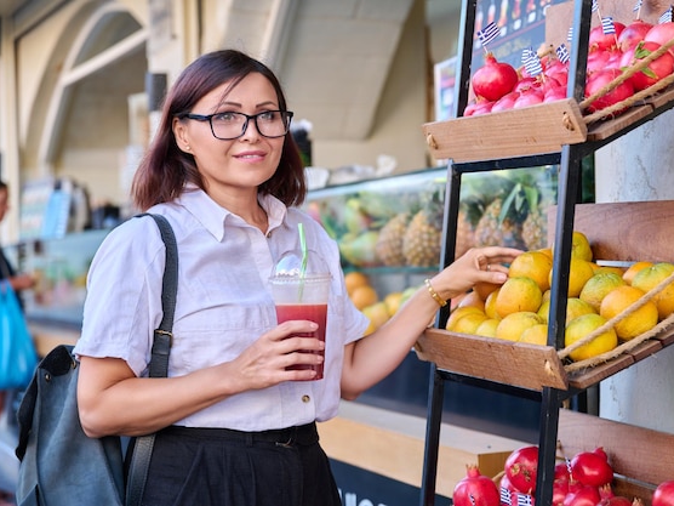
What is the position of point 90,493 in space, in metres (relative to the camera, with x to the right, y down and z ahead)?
(-0.51, 0.50, 2.11)

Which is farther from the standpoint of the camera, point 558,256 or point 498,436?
point 498,436

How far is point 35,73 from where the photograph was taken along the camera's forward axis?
1141 centimetres

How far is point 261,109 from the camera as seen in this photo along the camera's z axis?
2223mm

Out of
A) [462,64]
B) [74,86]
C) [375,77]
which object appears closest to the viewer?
[462,64]

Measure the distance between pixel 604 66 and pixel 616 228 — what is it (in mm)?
438

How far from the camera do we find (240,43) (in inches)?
102

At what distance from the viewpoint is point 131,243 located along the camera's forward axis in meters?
2.09

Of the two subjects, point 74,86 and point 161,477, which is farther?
point 74,86

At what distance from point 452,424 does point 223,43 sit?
12.1 ft

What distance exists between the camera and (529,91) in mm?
2230

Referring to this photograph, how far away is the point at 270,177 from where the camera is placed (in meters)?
2.47

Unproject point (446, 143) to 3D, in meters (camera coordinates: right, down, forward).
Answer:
(0.25, -0.25, 2.34)

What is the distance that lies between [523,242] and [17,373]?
3.55 m

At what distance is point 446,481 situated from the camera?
3.10 metres

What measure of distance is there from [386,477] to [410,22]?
519cm

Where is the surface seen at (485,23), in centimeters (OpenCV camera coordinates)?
(58, -89, 397)

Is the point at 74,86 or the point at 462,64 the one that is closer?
the point at 462,64

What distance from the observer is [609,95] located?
6.87 feet

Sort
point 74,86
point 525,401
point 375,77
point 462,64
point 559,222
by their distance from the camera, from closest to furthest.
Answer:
1. point 559,222
2. point 462,64
3. point 525,401
4. point 375,77
5. point 74,86

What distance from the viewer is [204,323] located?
6.92 feet

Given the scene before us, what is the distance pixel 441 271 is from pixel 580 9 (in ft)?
2.32

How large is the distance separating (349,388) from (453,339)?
361 millimetres
